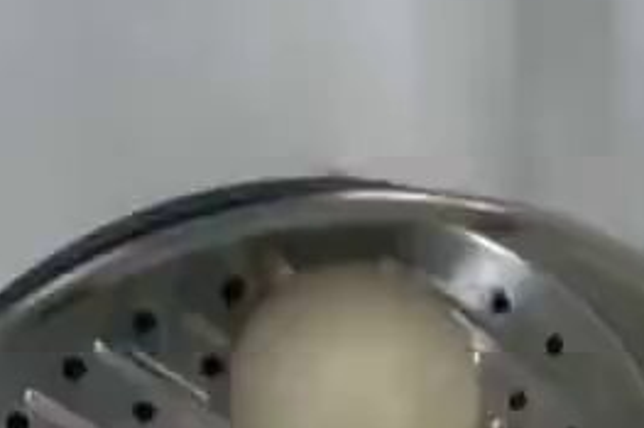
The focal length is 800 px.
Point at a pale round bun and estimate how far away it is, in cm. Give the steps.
Pixel: (353, 370)
Edge pixels: (231, 394), (478, 394)
Size in the image = 478 − 231 = 247 px
Real size ≈ 7.0 cm
Depth = focal length × real size ÷ size in the image = 800 × 7.0 ÷ 247 = 22.7 cm
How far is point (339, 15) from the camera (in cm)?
40.0
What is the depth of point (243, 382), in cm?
22.9
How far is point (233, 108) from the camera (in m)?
0.39
